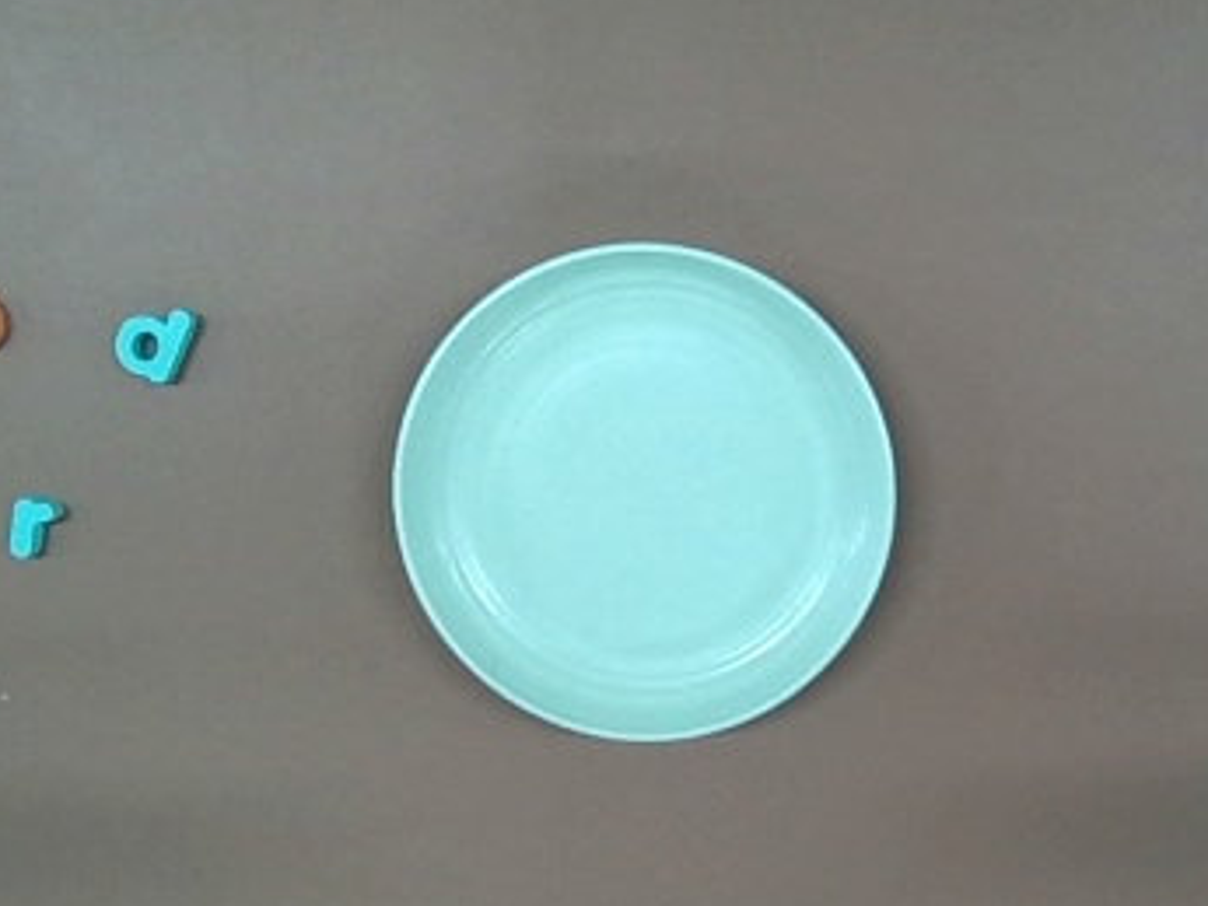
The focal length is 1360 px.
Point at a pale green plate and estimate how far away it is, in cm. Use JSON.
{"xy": [646, 491], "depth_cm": 55.9}
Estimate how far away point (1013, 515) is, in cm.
56.7
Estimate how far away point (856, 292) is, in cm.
54.9
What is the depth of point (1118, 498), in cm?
56.6
